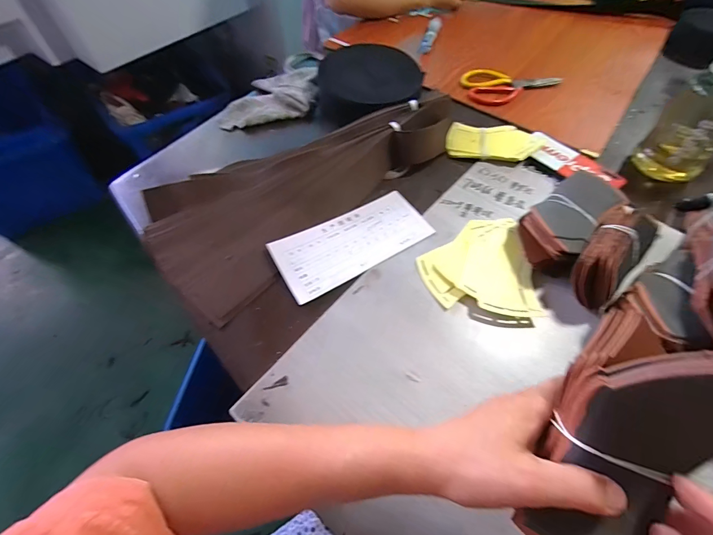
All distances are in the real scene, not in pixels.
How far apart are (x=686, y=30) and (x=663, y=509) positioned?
1.273m

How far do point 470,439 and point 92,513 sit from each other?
23.4cm

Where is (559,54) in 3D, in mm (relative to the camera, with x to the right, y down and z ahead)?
(459, -480, 750)

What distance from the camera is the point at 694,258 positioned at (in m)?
0.371

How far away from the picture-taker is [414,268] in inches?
16.75

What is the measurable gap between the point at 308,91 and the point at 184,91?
4.201 ft

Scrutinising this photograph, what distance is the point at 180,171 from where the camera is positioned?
570mm

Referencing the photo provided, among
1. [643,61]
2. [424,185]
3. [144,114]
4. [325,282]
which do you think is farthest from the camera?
[144,114]

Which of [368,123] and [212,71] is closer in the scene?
[368,123]

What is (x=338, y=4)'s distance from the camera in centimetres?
81.4

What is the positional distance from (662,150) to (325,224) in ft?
1.726

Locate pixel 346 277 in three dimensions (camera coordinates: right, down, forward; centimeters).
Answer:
(-1.3, 1.2, 42.1)

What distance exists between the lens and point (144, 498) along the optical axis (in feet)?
0.728

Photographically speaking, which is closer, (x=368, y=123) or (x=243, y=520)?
(x=243, y=520)

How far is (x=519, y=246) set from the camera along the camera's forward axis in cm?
43.7

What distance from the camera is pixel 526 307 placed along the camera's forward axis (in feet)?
1.270

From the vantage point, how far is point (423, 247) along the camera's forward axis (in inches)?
17.51

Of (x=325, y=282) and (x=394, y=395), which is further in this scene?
(x=325, y=282)

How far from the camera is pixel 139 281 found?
4.770 feet

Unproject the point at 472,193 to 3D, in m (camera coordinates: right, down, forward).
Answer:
(0.176, -0.112, 0.506)

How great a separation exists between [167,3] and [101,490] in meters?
1.569

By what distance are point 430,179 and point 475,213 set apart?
9.1 cm

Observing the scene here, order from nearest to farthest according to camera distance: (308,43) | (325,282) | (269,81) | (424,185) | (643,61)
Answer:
(325,282)
(424,185)
(269,81)
(643,61)
(308,43)
